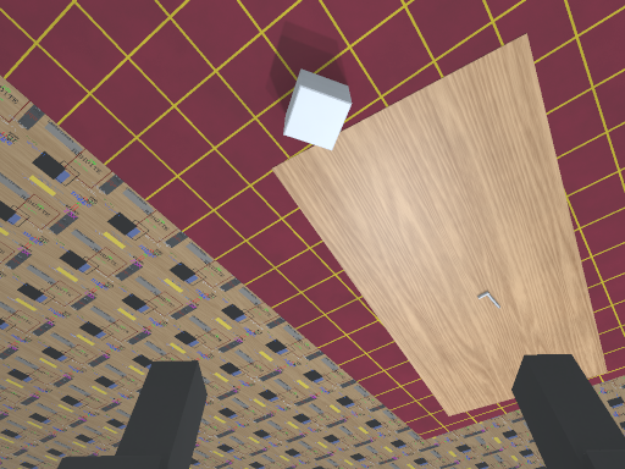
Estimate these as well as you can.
Left or right of the claw is the block?
Answer:
Left
How much do the fingers need to go left or right to get in line with the hex key?
Answer:
0.200 metres right
How big is the sideways gap from the hand to point column 214, row 156, and which way?
Answer:
0.109 metres left
what's the side-to-side gap from the fingers to point column 603, row 205
Answer:
0.285 metres right
sideways offset point column 88, row 133 vs gripper
Answer:
0.220 metres left
What depth would a depth sensor at the camera report for the hex key?
Answer:
Roughly 0.509 metres
After going 0.17 metres forward, am I still short of the block? Write 1 for yes and 0 for no.
Answer:
1
